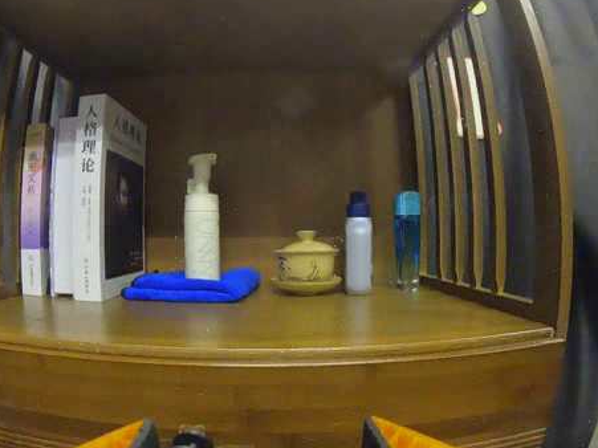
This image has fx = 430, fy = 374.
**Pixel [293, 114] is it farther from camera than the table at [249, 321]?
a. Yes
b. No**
a.

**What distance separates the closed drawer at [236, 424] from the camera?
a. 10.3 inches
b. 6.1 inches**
a.

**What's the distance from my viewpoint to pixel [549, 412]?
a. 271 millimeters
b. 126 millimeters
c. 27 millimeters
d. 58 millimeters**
a.

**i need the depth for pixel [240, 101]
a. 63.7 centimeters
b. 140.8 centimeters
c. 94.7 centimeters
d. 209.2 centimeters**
a.

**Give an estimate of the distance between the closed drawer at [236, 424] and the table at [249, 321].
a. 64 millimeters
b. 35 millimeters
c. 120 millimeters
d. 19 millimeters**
c.

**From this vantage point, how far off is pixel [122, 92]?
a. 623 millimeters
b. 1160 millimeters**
a.

